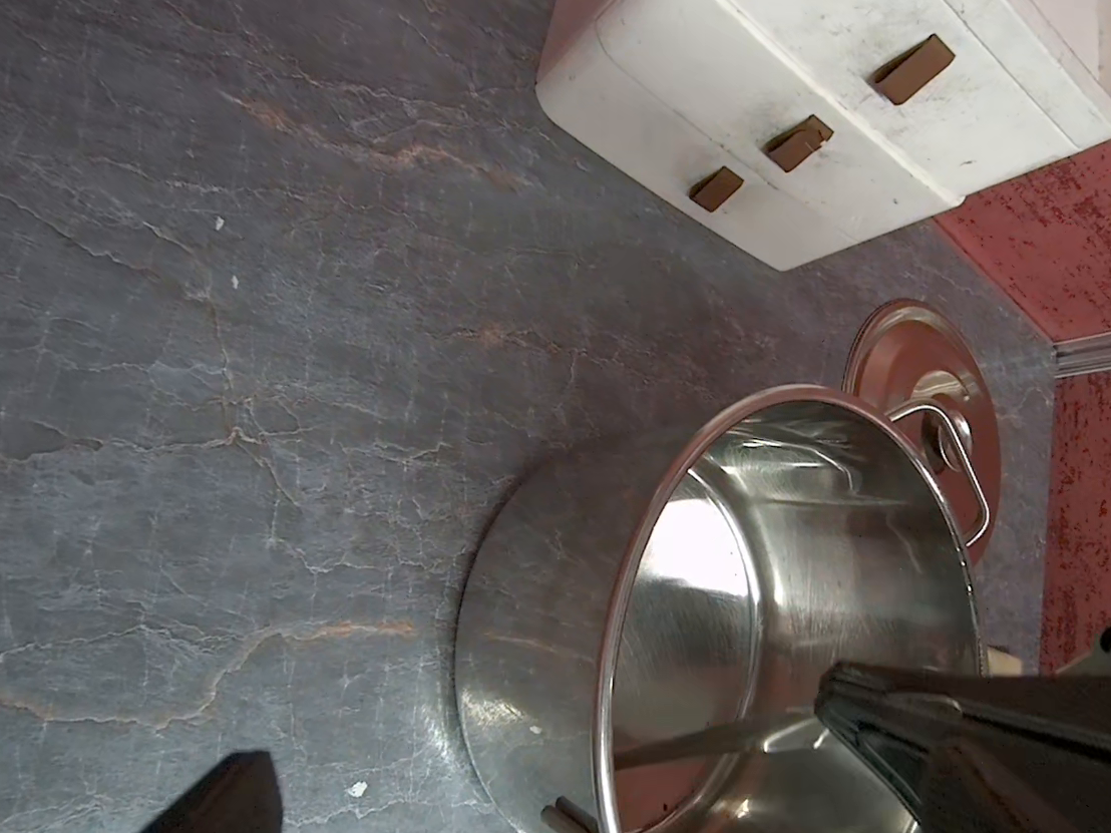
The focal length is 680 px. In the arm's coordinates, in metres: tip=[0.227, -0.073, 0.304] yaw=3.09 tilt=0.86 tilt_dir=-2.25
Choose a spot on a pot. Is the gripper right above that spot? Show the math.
Pot: at (692, 565)
Going straight down, the gripper lands at: (265, 604)
Offset right in the picture ≈ 0.279 m
Offset up in the picture ≈ 0.011 m
Picture right, in the arm's axes = (cos(yaw), sin(yaw)) = (cos(3.09), sin(3.09)) = (-0.999, 0.052)
Picture up, in the arm's axes = (-sin(yaw), cos(yaw)) = (-0.052, -0.999)
Move = offset right × picture right + offset up × picture up = 0.279 × (-0.999, 0.052) + 0.011 × (-0.052, -0.999) = (-0.279, 0.004) m
Target = tip + move = (0.227, -0.073) + (-0.279, 0.004) = (-0.052, -0.069) m
Length of the move = √((-0.279)² + 0.004²) = 0.279 m
Lined up (within 0.02 m)? 0.279 ≥ 0.02, so no
